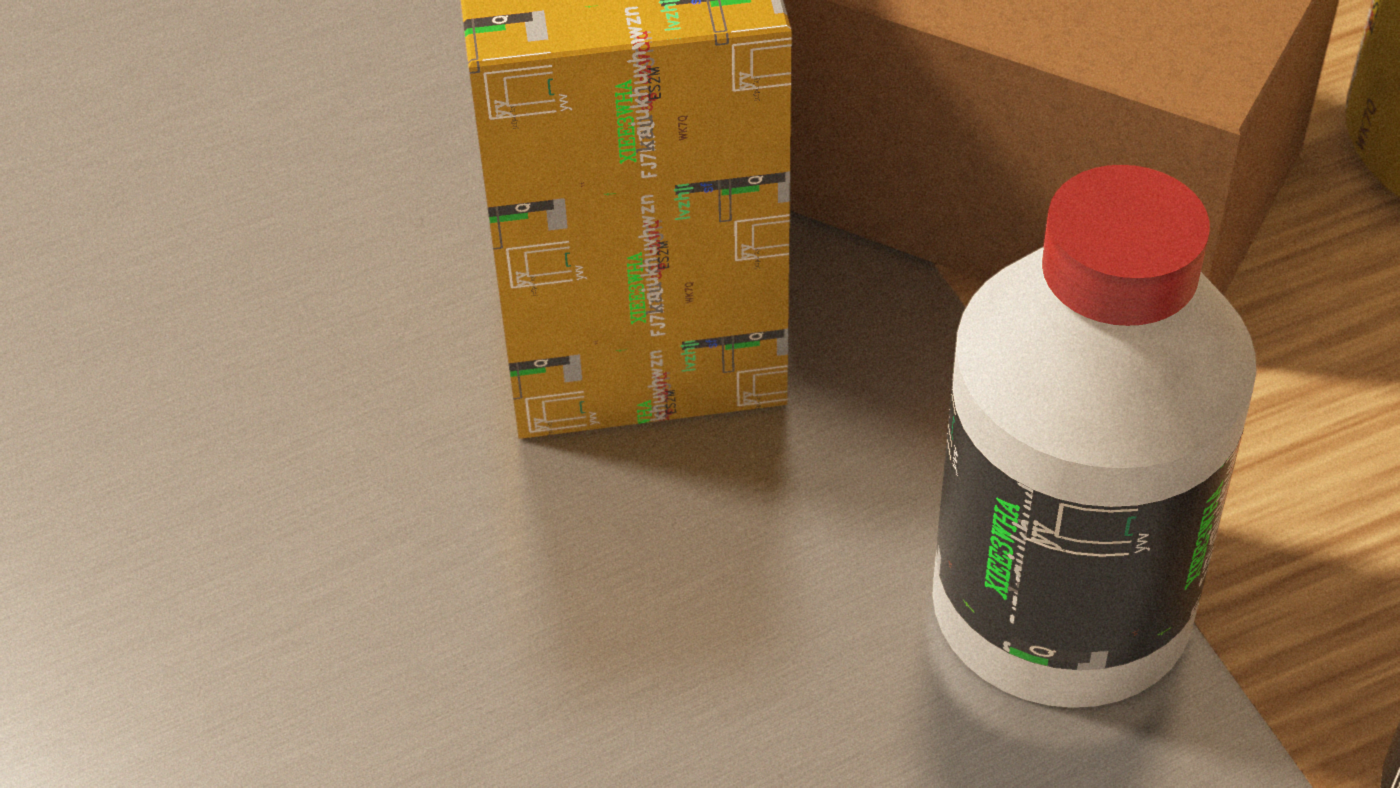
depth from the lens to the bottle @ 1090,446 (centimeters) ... 42.5
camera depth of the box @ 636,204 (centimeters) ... 48.8
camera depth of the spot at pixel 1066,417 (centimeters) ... 42.5
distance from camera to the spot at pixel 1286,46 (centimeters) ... 51.6
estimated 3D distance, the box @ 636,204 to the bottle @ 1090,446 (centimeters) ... 12.1
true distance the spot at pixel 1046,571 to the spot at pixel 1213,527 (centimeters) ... 3.7
